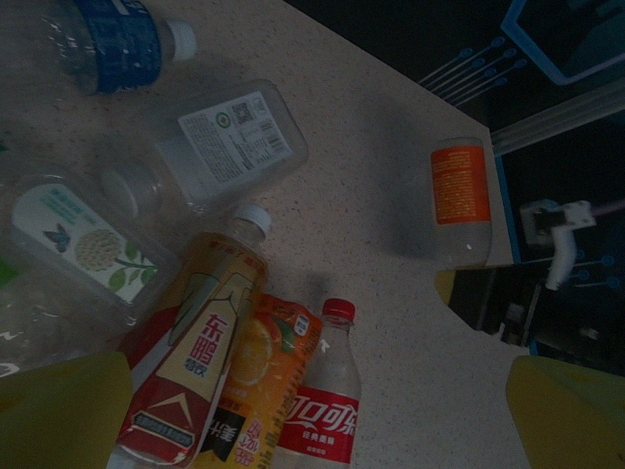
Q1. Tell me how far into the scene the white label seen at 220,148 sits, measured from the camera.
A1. Approx. 28.7 cm

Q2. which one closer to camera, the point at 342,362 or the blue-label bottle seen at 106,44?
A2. The blue-label bottle seen at 106,44

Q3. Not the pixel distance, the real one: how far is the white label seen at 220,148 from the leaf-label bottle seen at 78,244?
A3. Approx. 12.3 cm

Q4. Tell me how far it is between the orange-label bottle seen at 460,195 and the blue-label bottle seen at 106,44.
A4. Approx. 31.4 cm

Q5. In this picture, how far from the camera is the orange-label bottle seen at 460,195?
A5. Approx. 36.8 cm

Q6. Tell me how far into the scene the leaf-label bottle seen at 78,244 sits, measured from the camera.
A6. Approx. 20.4 cm

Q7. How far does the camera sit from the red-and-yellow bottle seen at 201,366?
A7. Approx. 22.5 cm

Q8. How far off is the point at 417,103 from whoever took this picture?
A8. Approx. 59.9 cm

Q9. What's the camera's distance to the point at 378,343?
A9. Approx. 41.9 cm

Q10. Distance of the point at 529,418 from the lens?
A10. Approx. 8.3 cm

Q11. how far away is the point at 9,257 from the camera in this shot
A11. Approx. 19.1 cm

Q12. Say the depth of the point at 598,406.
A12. Approx. 6.5 cm

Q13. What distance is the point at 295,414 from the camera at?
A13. Approx. 28.6 cm

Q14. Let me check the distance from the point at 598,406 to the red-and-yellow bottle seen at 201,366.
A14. Approx. 20.3 cm

